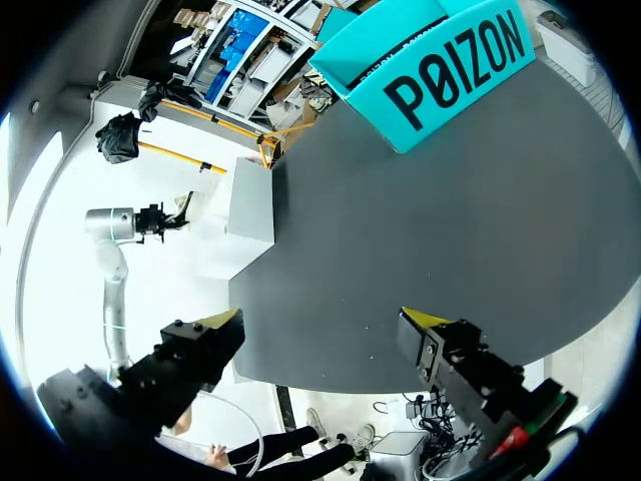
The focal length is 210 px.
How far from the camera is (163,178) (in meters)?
1.521

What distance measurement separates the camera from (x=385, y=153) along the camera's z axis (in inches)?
14.06

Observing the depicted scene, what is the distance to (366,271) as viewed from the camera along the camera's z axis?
34.1 cm

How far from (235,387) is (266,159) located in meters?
2.278

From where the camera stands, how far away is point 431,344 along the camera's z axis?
0.068 m

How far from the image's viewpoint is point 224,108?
74.25 inches

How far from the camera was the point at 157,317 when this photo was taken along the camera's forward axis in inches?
43.94

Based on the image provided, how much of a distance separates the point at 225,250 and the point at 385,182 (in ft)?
1.502

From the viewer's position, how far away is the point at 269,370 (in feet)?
1.595

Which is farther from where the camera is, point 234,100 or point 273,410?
point 234,100

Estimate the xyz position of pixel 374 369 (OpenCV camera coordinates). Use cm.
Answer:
(8.2, 20.7, 28.2)

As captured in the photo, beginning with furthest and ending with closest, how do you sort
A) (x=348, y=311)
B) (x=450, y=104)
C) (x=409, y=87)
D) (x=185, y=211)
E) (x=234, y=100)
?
(x=234, y=100)
(x=185, y=211)
(x=348, y=311)
(x=450, y=104)
(x=409, y=87)

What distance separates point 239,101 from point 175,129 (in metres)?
0.755

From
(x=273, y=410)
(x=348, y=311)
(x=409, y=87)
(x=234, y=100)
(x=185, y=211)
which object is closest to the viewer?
(x=409, y=87)

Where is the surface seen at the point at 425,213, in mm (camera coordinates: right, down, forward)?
(150, -37, 281)

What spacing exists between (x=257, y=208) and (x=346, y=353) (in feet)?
1.463

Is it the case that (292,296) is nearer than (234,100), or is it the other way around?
(292,296)

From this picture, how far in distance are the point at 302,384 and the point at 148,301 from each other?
4.695 ft

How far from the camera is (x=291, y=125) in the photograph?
7.528 feet

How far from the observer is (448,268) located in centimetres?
24.1

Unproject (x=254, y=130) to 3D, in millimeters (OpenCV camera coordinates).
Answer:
(-804, -1292, 2195)

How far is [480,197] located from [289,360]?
0.493 m
